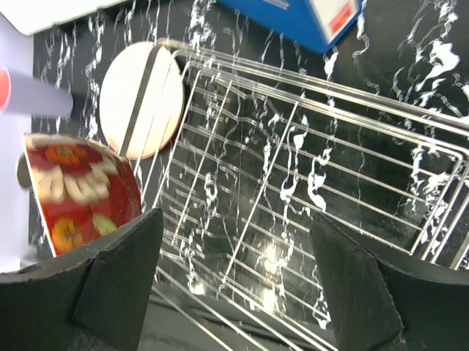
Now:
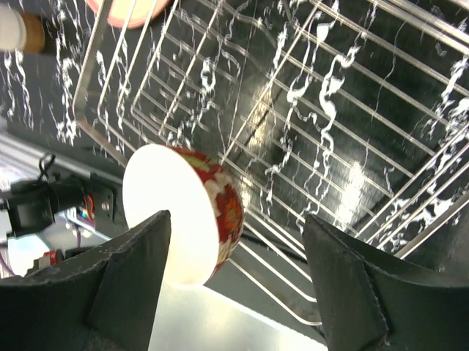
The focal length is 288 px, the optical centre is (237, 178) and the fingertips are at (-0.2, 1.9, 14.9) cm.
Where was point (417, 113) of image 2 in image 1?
[395, 195]
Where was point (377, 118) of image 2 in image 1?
[362, 204]
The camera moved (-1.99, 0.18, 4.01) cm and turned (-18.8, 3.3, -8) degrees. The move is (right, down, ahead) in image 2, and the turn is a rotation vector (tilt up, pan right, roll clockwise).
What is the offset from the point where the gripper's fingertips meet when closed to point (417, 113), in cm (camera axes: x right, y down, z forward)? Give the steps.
In image 1: (395, 195)
Lens distortion: small
Without the rotation = (395, 195) rotated by (18.8, -3.3, 8) degrees = (380, 121)
Shift in x = 380 − 417 = -37 px
Pixels from centre = 380 − 237 = 143 px
Depth = (focal length × move right − pixels from centre × move ahead) / shift = (288 × (-1.99) − 143 × 4.01) / (-37) = (-573.12 − 573.43) / (-37) = -1146.55 / (-37) = 31.0 cm
Right of the camera ≈ 19.6 cm
Down from the camera ≈ -7.1 cm
From the fingertips = (right, down, depth) − fingertips = (19.6, -7.1, 31.0) − (-0.2, 1.9, 14.9) = (19.8, -9.0, 16.1) cm
Between the fingers? no
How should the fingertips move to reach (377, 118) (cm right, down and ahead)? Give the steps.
In image 1: (362, 204)
Lens distortion: small
Without the rotation = (362, 204) rotated by (18.8, -3.3, 8) degrees = (346, 125)
Shift in x = 346 − 377 = -31 px
Pixels from centre = 346 − 237 = 109 px
Depth = (focal length × move right − pixels from centre × move ahead) / shift = (288 × (-1.99) − 109 × 4.01) / (-31) = (-573.12 − 437.09) / (-31) = -1010.21 / (-31) = 32.6 cm
Right of the camera ≈ 16.0 cm
Down from the camera ≈ -6.9 cm
From the fingertips = (right, down, depth) − fingertips = (16.0, -6.9, 32.6) − (-0.2, 1.9, 14.9) = (16.2, -8.8, 17.7) cm
Between the fingers? no
